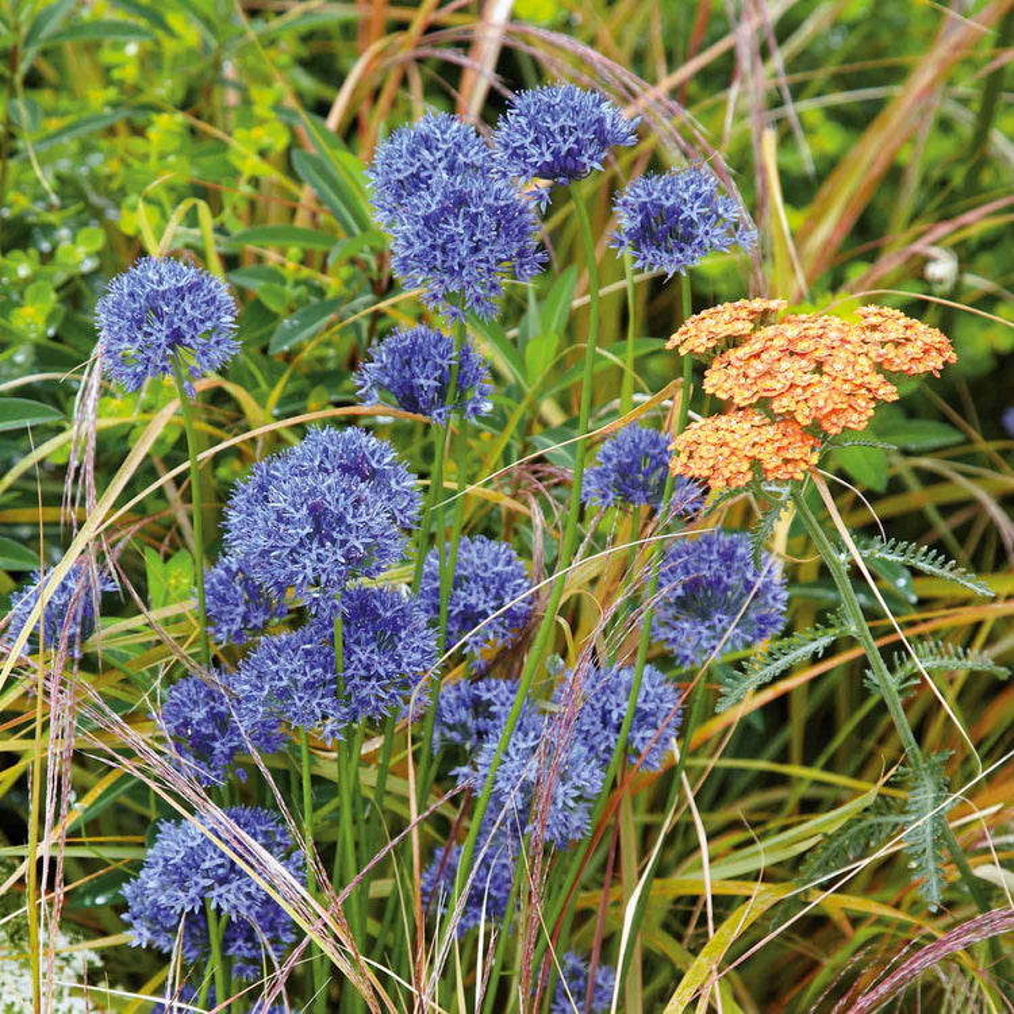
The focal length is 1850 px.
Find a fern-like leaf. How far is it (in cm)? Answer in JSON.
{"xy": [928, 826], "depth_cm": 52.0}
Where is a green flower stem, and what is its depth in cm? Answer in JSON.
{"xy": [567, 548], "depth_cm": 50.4}
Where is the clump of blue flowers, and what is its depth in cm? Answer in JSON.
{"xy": [322, 514], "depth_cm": 47.5}
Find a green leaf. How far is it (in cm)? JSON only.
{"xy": [284, 237], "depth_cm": 72.2}
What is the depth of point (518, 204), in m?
0.506
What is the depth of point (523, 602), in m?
0.563
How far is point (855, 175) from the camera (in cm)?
86.7
